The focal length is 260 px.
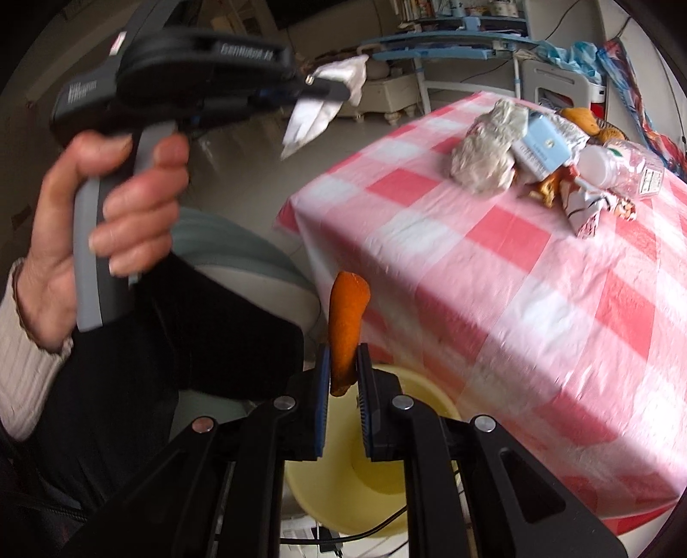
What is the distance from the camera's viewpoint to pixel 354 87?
154 mm

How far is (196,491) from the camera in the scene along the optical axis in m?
0.041

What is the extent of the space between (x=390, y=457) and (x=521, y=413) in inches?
5.97

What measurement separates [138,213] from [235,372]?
25.5 cm

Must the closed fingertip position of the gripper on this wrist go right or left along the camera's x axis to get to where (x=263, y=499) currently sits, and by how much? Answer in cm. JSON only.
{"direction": "left", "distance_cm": 1.8}

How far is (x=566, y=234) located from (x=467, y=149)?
0.109m

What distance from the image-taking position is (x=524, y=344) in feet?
0.390

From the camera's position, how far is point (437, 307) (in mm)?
159

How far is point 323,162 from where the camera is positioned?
1299 mm

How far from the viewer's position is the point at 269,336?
35.3cm

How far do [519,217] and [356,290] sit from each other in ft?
0.499

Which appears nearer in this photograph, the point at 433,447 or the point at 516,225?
the point at 433,447

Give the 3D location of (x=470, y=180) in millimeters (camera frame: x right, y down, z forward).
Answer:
(109, -93, 196)

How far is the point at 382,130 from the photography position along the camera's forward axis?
137.3cm

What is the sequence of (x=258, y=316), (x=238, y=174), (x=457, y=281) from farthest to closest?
(x=238, y=174), (x=258, y=316), (x=457, y=281)

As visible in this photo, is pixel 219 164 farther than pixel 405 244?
Yes

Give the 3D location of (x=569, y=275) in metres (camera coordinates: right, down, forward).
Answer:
(0.154, -0.009, 0.131)

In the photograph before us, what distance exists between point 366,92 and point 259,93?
1578mm

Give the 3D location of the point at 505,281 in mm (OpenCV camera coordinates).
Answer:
(102, -4, 145)

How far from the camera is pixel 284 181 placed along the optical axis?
1.302 metres

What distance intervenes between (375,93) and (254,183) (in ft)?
2.980

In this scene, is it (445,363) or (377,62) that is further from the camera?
(377,62)

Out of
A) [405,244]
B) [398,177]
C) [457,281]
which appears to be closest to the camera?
[457,281]

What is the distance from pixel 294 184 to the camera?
1239 millimetres

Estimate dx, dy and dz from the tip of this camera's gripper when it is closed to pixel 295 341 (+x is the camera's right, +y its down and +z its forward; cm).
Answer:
(-7.4, 4.3, 26.0)

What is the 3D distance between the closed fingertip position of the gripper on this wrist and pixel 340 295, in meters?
0.033

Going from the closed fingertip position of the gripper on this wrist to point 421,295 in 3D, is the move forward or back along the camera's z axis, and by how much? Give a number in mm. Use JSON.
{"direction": "forward", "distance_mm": 38}
